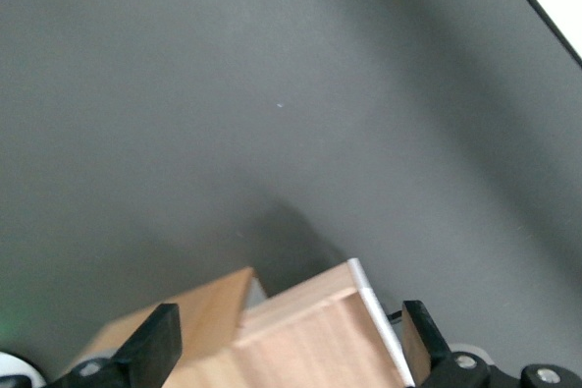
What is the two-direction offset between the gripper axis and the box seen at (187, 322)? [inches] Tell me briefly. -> Go 6.4 in to the left and 6.0 in down.
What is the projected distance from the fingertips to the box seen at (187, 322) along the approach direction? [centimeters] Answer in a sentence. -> Measured along the approach axis, the fingertips are short of the box seen at (187, 322) by 32.6 cm.
